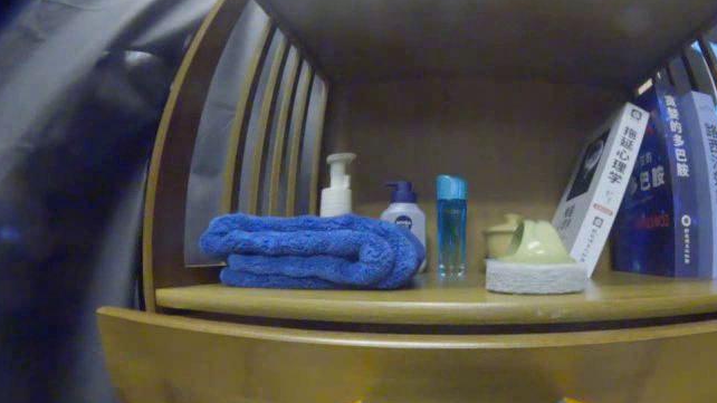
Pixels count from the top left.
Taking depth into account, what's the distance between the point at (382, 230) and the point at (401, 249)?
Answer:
About 0.021 m apart.
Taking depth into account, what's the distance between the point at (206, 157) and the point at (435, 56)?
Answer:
About 0.444 m apart.
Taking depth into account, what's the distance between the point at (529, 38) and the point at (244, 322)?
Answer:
About 0.511 m apart.
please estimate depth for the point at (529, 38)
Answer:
Roughly 0.432 m.
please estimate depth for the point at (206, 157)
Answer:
Its depth is about 0.654 m.
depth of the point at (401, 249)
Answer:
It's roughly 0.261 m from the lens.
